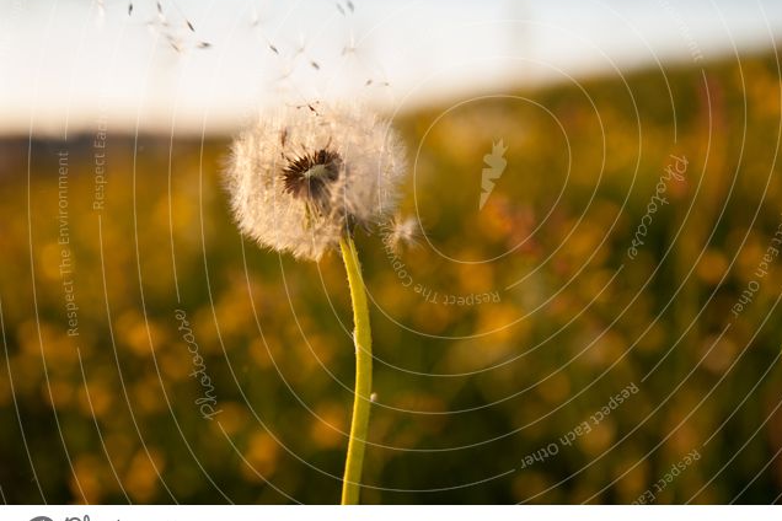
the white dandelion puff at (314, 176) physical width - 5 centimeters
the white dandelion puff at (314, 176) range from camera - 28 centimeters
